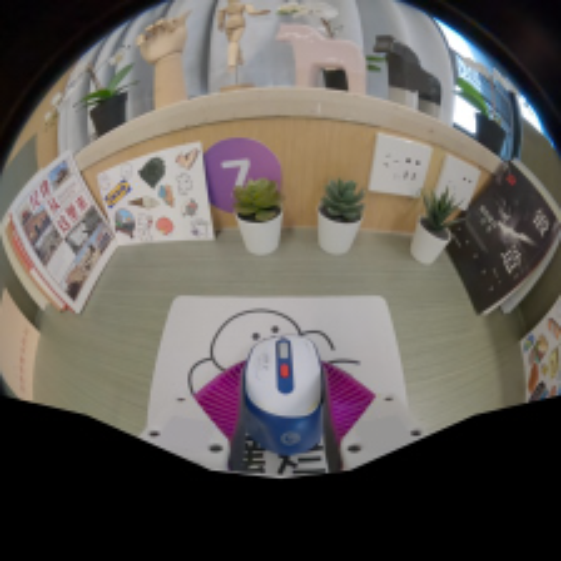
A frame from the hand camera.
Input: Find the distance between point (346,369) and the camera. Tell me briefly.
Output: 19.8 cm, roughly.
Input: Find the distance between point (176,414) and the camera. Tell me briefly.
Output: 7.9 cm, roughly.
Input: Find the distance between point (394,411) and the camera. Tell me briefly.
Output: 7.7 cm, roughly.
